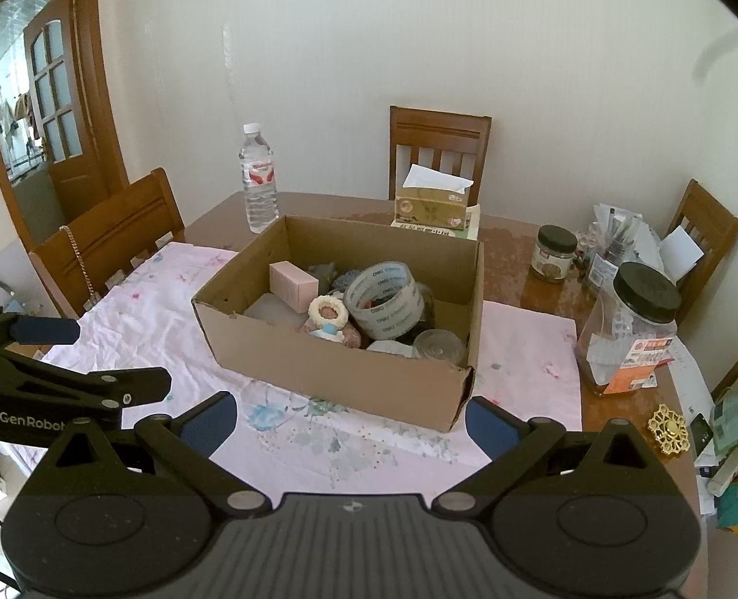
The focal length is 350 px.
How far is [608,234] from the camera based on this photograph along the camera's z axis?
1.547 feet

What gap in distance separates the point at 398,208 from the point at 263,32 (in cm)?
112.8

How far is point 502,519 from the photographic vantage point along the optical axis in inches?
1.87

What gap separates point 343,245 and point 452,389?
280 mm

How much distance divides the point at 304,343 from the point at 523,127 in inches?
48.60

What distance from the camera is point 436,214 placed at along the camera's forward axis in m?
0.63

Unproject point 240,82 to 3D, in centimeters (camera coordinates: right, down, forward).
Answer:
(-54.3, -95.2, 127.9)

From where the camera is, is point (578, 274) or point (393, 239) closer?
point (393, 239)

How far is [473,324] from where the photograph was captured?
33.6 centimetres

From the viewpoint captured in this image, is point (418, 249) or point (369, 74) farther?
point (369, 74)

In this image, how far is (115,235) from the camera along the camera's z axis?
0.60 metres

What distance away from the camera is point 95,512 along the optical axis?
3.9 centimetres

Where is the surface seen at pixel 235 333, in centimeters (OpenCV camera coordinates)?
(-13.6, 3.4, 34.8)

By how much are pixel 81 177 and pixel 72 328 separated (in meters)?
2.32

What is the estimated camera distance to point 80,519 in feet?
0.12

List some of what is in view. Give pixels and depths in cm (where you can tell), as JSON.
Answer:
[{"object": "open cardboard box", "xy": [335, 374], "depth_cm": 33.3}, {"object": "pink carton", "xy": [293, 285], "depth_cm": 42.1}, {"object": "gold ornament", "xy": [668, 429]}, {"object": "clear tape roll", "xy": [385, 299]}, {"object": "tissue box", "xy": [433, 204], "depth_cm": 62.3}, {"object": "glass jar", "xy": [439, 348]}]

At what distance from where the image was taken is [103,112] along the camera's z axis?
1.41 meters

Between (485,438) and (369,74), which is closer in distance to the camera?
(485,438)
